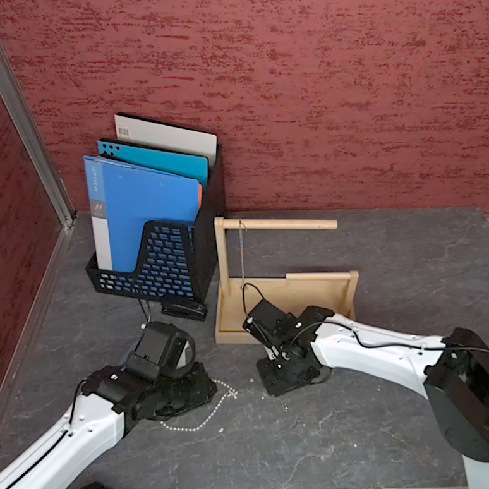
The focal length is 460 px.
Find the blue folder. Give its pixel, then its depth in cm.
(123, 198), 90.2 cm
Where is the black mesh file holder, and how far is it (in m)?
(179, 266), 0.942 m
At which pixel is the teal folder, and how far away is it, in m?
(182, 165), 0.931 m
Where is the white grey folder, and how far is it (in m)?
(148, 133), 1.001 m
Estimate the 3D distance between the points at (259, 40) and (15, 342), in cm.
84.3
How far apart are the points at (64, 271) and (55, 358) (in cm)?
25.8
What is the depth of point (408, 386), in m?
0.55
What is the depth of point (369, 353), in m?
0.57
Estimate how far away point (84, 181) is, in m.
0.92
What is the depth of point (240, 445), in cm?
85.4
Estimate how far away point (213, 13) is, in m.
0.86
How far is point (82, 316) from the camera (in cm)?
103.3
